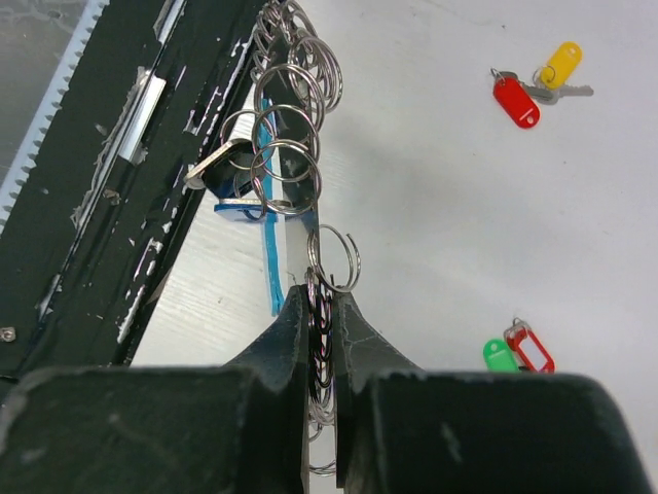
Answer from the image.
### Compute the depth of the black base rail at pixel <93, 175> in camera coordinates. Answer in mm. Number only.
305

### how far the black base rail at pixel <93, 175> from the point at <72, 190>
Answer in mm. Number only.
19

### What's the depth to the point at <124, 262> in mm? Number only.
307

